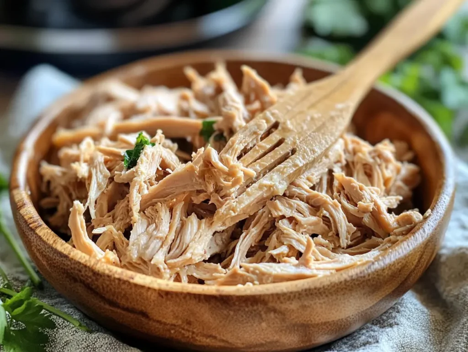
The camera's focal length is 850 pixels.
**Question:** Tell me the distance between the camera and the cilantro leaf at pixel (28, 311). Roughly is fine.
**Answer:** 13 inches.

**Question:** Tell me the distance between the camera and the green parsley garnish at pixel (135, 151). Roughly is fine.
**Answer:** 13 inches.

**Question:** Tell me the distance between the camera and the spot at (40, 144). Roughly is fine.
**Answer:** 16 inches.

**Question:** Tell me the distance between the camera and the spot at (354, 163). Roughly is fine.
**Answer:** 14 inches.

